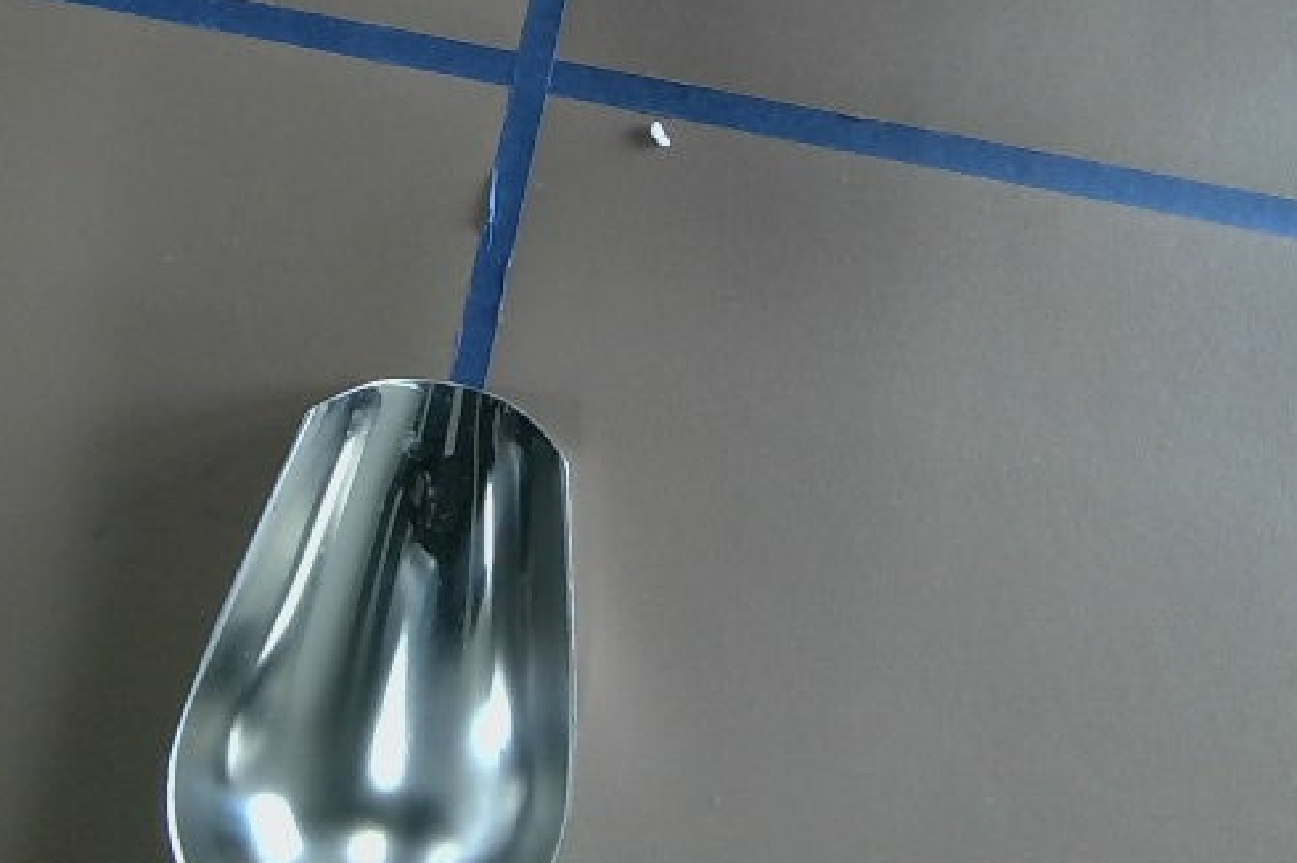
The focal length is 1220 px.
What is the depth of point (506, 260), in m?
0.340
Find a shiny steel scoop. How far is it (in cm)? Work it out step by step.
Location: (377, 721)
Edge pixels: (202, 663), (570, 663)
Apparent size = 570 - 202 = 368 px
Physical size ≈ 9.3 cm
Depth = focal length · physical size / apparent size = 1220 · 9.3 / 368 = 30.8 cm
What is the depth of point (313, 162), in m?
0.343
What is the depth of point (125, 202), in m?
0.344
